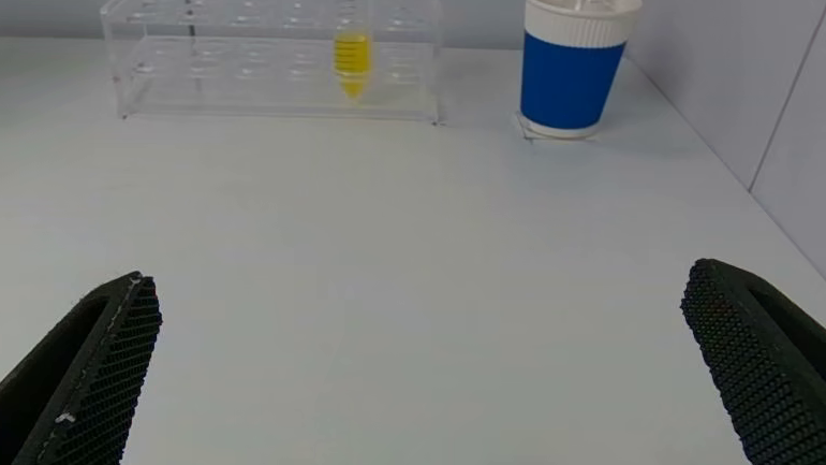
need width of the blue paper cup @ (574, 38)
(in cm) 6.2 centimeters, roughly.
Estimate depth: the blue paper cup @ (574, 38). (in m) Close to 0.452 meters.
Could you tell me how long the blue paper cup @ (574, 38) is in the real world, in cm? About 9.1 centimeters, I think.
